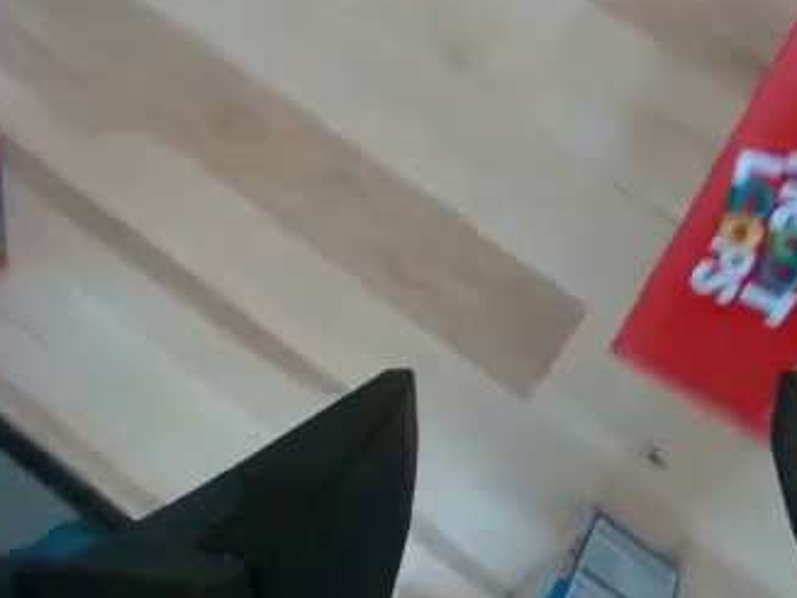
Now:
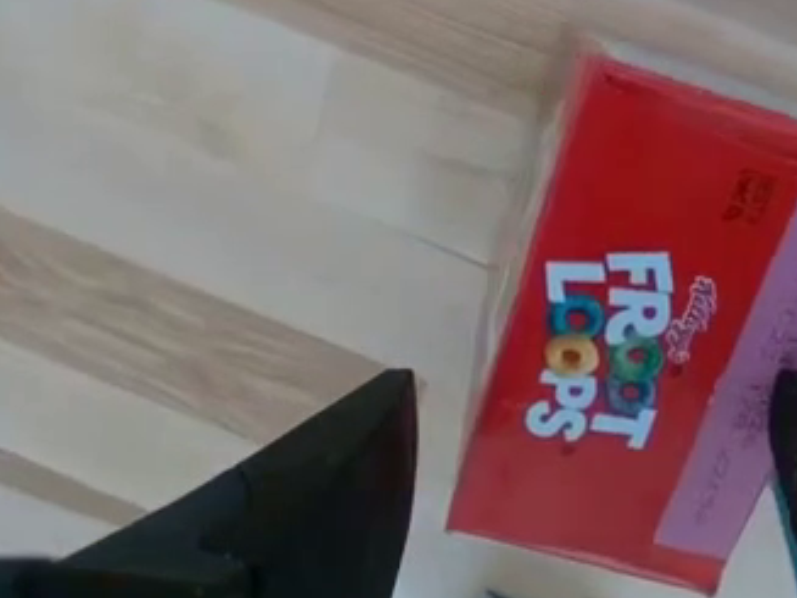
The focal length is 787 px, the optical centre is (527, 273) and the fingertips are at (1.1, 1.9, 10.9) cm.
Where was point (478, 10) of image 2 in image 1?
out of view
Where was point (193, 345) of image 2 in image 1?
[392, 231]
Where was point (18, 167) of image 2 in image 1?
[288, 50]
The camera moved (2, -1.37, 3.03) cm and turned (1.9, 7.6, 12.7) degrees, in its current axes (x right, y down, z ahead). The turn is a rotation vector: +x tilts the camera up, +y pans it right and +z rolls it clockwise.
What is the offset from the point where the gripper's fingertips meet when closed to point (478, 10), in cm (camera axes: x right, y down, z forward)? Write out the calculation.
Match in image 1: out of view, so can't triangulate
Depth by eye: about 21.1 cm
Right of the camera = (x - centre x) * depth / focal length = (478 - 527) * 21.1 / 787 = -1.3 cm
Down from the camera = (y - centre y) * depth / focal length = (10 - 273) * 21.1 / 787 = -7.1 cm
From the fingertips = (right, down, depth) - fingertips = (-1.3, -7.1, 21.1) - (1.1, 1.9, 10.9) = (-2.4, -9.0, 10.2) cm
Is that point where the fingertips would close? no
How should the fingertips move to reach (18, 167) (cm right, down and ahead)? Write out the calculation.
Match in image 1: (288, 50)
Lens distortion: small
Without the rotation = (288, 50) rotated by (-1.9, -7.6, -12.7) degrees = (128, 139)
Disparity in x = 128 - 18 = 110 px
Pixels from centre = 128 - 527 = -399 px
Depth = (focal length * move right - pixels from centre * move ahead) / disparity = (787 * 2 - (-399) * 3.03) / 110 = (1574 - (-1208.97)) / 110 = 2782.97 / 110 = 25.3 cm
Right of the camera: about -16.6 cm
Down from the camera: about -3.5 cm
From the fingertips = (right, down, depth) - fingertips = (-16.6, -3.5, 25.3) - (1.1, 1.9, 10.9) = (-17.7, -5.4, 14.4) cm
Is that point where the fingertips would close? no
